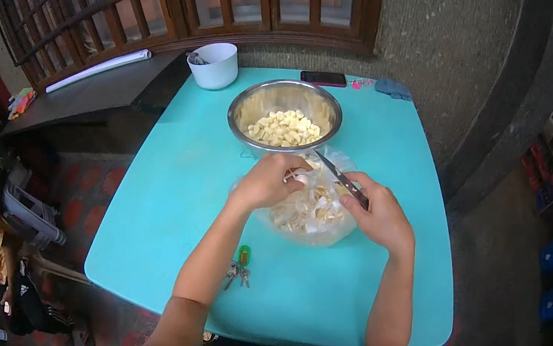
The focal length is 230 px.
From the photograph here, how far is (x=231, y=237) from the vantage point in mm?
305

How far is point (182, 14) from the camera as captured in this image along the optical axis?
67.9cm

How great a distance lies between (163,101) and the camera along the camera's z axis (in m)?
0.730

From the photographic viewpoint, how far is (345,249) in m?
0.424

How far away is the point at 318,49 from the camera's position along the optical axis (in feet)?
2.581

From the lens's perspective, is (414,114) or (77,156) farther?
(77,156)

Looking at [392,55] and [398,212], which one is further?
[392,55]

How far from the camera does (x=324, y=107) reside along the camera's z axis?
557 mm

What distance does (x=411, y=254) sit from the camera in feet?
0.827

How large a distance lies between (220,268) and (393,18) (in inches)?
35.43

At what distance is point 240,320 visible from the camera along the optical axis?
371 millimetres

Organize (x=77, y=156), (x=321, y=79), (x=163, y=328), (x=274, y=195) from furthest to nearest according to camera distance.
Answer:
(x=77, y=156) > (x=321, y=79) > (x=274, y=195) > (x=163, y=328)

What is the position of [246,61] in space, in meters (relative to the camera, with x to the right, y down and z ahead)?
(-0.118, -0.459, 0.876)

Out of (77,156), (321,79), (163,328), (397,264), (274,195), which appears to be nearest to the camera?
(163,328)

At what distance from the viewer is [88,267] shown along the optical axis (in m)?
0.396

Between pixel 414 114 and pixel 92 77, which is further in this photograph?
pixel 92 77

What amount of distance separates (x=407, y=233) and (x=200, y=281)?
0.290 meters

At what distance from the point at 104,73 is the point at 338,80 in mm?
1032

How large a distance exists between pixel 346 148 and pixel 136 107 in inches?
24.69

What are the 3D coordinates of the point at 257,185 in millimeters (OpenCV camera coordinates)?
(-25, 16, 305)

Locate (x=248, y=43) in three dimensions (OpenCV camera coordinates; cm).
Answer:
(-10.2, -50.2, 79.7)

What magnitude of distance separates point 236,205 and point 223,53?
65.2 cm

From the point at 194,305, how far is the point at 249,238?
201 millimetres
